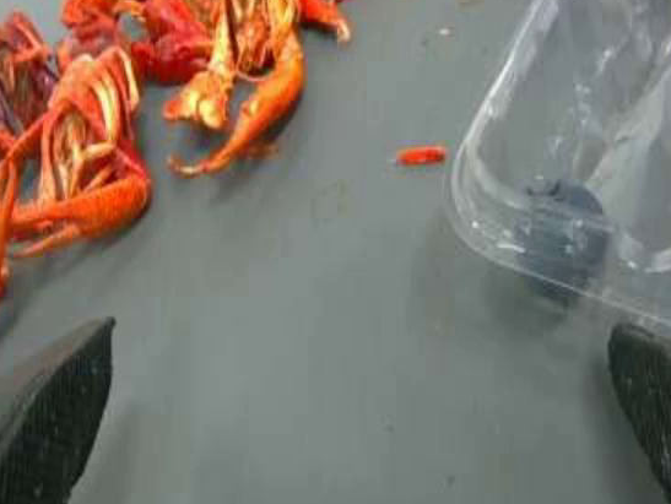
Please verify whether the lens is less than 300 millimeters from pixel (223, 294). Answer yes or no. yes
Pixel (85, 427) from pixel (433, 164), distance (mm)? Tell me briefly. 117 millimeters
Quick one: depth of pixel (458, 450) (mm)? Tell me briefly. That's 123 millimeters.
